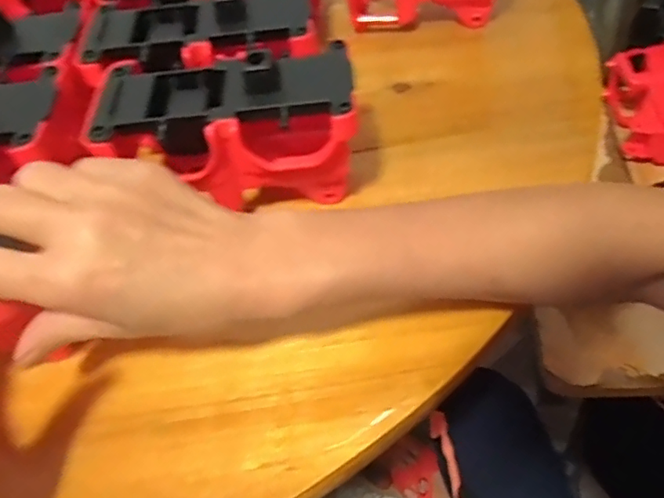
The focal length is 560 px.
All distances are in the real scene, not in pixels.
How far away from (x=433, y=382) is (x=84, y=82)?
28.7 centimetres

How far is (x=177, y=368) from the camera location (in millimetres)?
322

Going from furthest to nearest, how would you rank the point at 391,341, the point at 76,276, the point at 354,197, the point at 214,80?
the point at 354,197, the point at 214,80, the point at 391,341, the point at 76,276

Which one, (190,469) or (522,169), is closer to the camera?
(190,469)

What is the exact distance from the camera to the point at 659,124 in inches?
22.42

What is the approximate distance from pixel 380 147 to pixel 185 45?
0.491 ft

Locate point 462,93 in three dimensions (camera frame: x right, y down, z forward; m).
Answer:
(0.107, -0.126, 0.449)

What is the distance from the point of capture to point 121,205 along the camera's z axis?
0.25 m

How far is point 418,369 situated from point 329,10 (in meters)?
0.39

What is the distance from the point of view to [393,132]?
42.8 centimetres

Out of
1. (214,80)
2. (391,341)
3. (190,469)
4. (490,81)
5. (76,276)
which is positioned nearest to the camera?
(76,276)

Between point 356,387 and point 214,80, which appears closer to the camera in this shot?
point 356,387

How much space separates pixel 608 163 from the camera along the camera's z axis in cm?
62.5

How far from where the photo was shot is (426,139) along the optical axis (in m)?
0.42

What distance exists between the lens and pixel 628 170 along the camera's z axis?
2.040ft

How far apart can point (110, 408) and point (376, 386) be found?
142mm

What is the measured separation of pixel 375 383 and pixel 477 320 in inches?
2.67

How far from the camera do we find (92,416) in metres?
0.31

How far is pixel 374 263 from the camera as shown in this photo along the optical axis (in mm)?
257

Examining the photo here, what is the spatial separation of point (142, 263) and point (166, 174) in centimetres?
4.9

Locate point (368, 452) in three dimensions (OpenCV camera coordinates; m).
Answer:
(0.019, 0.102, 0.282)

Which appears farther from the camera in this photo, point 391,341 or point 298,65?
point 298,65

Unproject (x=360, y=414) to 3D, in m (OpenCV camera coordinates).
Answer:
(0.015, 0.086, 0.292)
